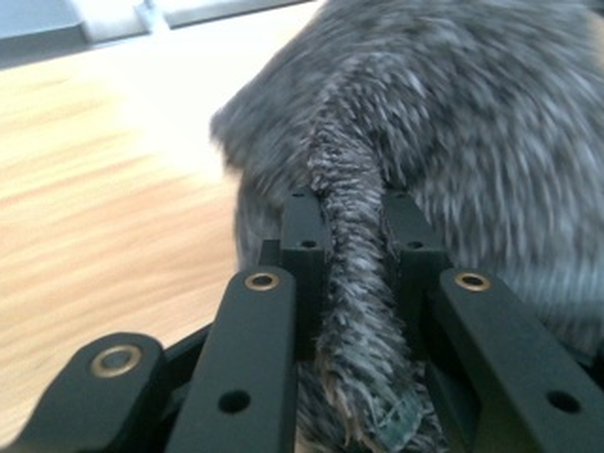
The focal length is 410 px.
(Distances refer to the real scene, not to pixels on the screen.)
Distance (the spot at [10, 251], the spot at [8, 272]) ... 1.6 centimeters.
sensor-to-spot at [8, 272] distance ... 24.8 centimeters.
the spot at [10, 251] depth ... 25.8 centimeters.
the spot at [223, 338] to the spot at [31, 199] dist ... 28.2 centimeters.
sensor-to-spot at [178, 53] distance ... 39.9 centimeters.
